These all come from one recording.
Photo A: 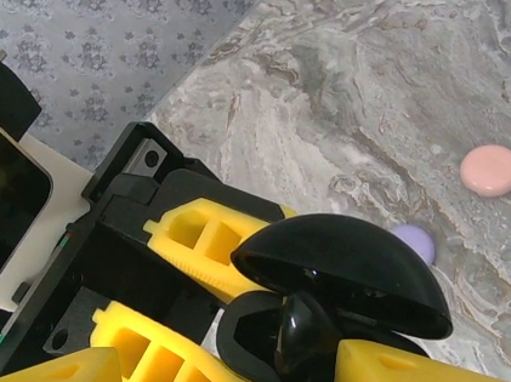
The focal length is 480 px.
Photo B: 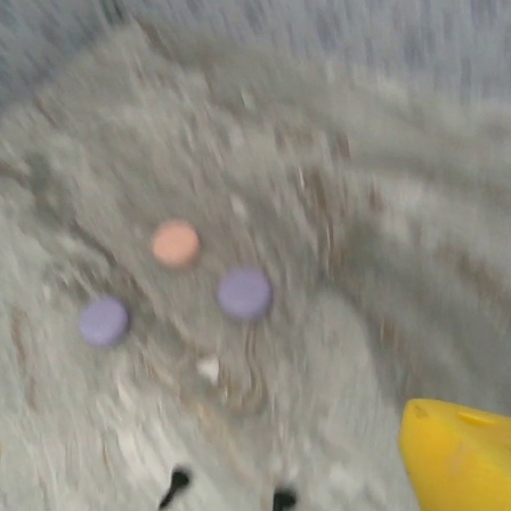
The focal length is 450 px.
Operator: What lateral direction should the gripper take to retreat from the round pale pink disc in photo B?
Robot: Right.
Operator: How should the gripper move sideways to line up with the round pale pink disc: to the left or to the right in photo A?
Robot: Right.
